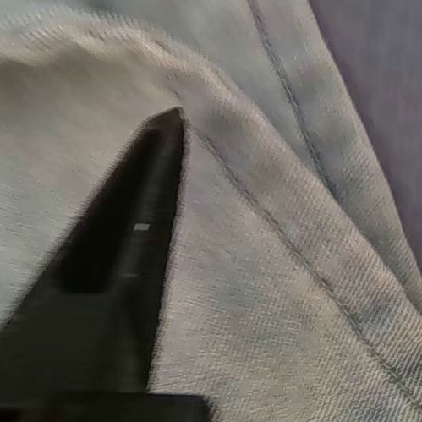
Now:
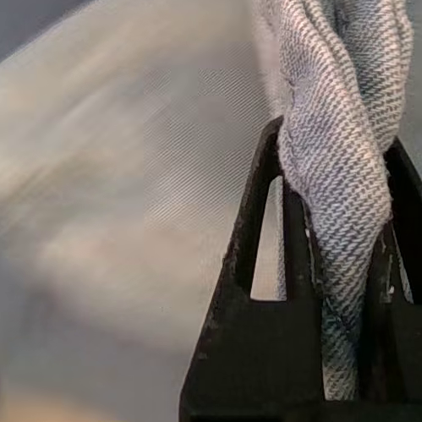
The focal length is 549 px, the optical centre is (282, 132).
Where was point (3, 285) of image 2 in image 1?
out of view
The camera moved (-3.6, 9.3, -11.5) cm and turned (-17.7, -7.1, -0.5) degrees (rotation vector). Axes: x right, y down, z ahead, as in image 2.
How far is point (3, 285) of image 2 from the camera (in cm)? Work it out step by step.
Same point in image 1: out of view, so can't triangulate
Estimated depth ~ 37.7 cm
